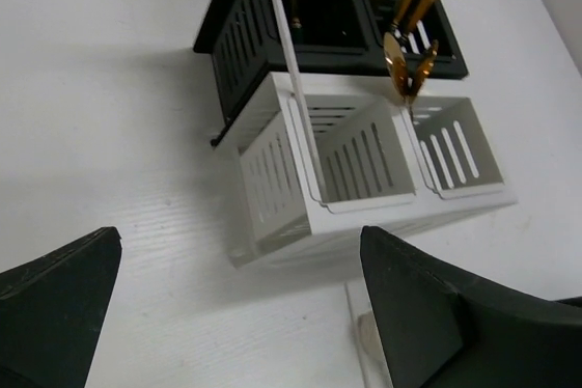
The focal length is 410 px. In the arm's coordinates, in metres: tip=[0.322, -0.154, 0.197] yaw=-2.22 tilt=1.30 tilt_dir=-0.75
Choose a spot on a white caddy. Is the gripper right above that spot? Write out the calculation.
White caddy: pixel (354, 165)
Where the gripper would land: (157, 299)
Error right in the picture ≈ 0.134 m
Error up in the picture ≈ 0.101 m
Picture right, in the arm's axes = (cos(yaw), sin(yaw)) = (cos(-2.22), sin(-2.22)) = (-0.605, -0.797)
Picture up, in the arm's axes = (-sin(yaw), cos(yaw)) = (0.797, -0.605)
Move = error right × picture right + error up × picture up = 0.134 × (-0.605, -0.797) + 0.101 × (0.797, -0.605) = (-0.001, -0.168) m
New position = tip + move = (0.322, -0.154) + (-0.001, -0.168) = (0.321, -0.322) m
Length of the move = √((-0.001)² + (-0.168)²) = 0.168 m
Lined up (within 0.02 m)? 0.168 ≥ 0.02, so no
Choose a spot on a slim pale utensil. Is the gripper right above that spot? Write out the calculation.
Slim pale utensil: pixel (295, 72)
Where the gripper would land: (157, 299)
Error right in the picture ≈ 0.046 m
Error up in the picture ≈ 0.114 m
Picture right, in the arm's axes = (cos(yaw), sin(yaw)) = (cos(-2.22), sin(-2.22)) = (-0.605, -0.797)
Picture up, in the arm's axes = (-sin(yaw), cos(yaw)) = (0.797, -0.605)
Move = error right × picture right + error up × picture up = 0.046 × (-0.605, -0.797) + 0.114 × (0.797, -0.605) = (0.063, -0.106) m
New position = tip + move = (0.322, -0.154) + (0.063, -0.106) = (0.385, -0.260) m
Length of the move = √(0.063² + (-0.106)²) = 0.123 m
Lined up (within 0.02 m)? 0.123 ≥ 0.02, so no
